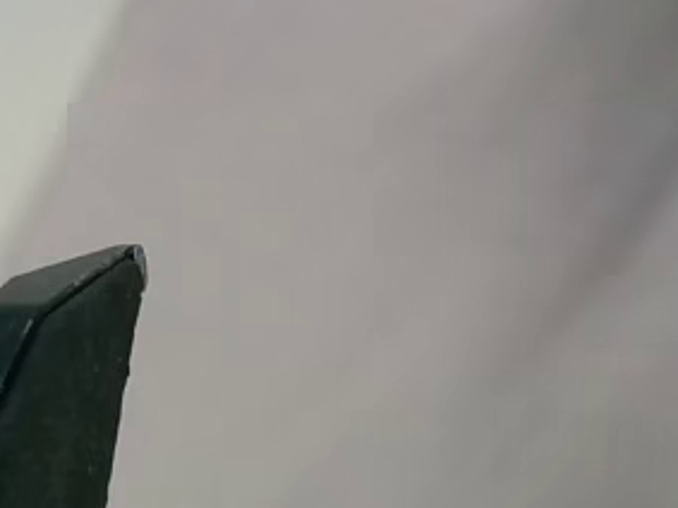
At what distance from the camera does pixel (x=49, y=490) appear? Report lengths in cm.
I'd say 7.6 cm.
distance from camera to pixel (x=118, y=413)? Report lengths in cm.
9.6 cm or so.
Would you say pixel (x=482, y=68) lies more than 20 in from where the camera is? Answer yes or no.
no
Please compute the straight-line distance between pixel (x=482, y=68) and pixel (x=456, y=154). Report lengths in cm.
About 4.4 cm, straight-line.
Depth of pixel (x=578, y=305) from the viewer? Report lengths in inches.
Maybe 10.3 in.
